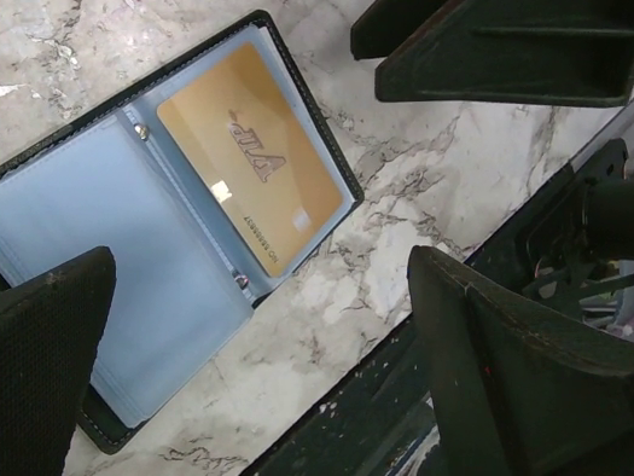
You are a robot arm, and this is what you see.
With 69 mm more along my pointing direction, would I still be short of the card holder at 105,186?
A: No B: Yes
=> A: No
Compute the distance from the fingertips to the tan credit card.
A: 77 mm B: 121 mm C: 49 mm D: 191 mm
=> A: 77 mm
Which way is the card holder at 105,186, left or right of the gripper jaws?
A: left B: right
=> A: left
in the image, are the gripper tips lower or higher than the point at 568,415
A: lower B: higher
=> B: higher
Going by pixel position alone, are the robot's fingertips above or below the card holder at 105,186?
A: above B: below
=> B: below
